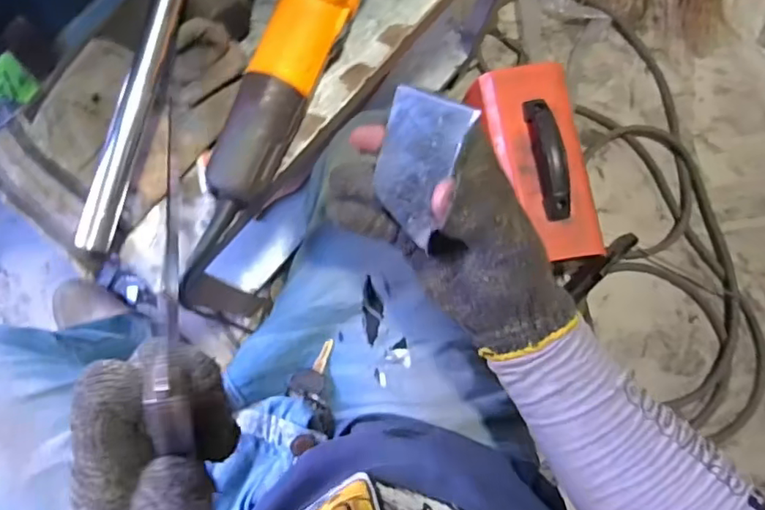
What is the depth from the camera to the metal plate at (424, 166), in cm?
38.3
